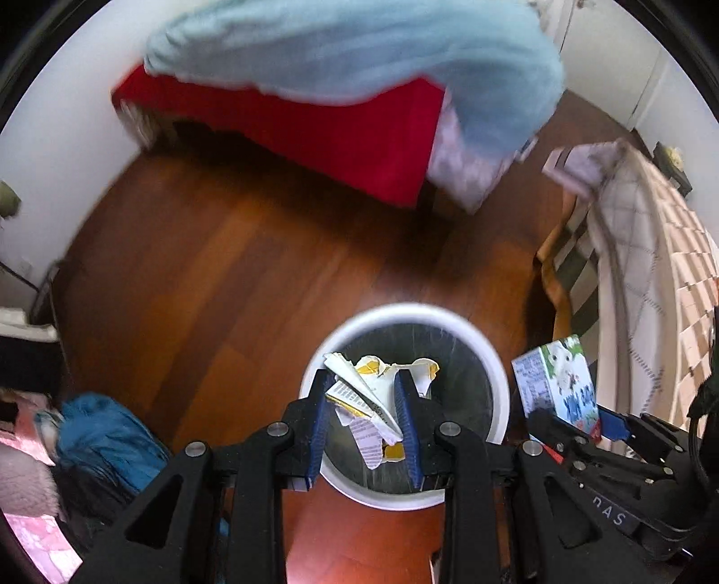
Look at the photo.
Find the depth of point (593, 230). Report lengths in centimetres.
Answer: Approximately 34.8 centimetres.
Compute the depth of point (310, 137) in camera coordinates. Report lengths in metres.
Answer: Depth: 0.557 metres.
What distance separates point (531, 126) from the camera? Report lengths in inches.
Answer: That's 10.6 inches.
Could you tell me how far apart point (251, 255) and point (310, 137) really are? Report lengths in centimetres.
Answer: Looks like 34.0 centimetres.
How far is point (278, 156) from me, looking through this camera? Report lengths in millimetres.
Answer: 819 millimetres or so.
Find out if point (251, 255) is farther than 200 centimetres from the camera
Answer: No
